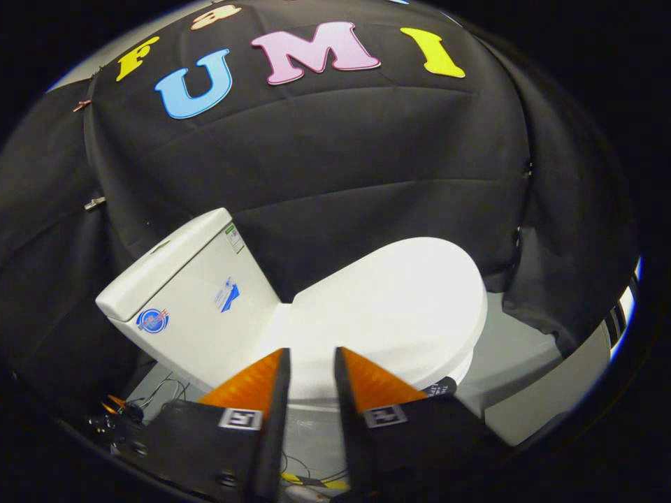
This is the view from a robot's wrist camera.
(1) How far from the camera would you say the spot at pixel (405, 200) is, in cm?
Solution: 74.0 centimetres.
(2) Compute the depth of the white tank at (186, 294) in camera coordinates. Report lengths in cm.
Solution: 33.3 centimetres.
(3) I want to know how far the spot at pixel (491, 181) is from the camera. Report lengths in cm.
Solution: 66.9 centimetres.
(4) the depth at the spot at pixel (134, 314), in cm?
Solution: 21.8 centimetres.
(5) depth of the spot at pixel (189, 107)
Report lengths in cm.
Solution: 44.7 centimetres.
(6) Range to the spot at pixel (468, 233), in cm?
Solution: 80.7 centimetres.
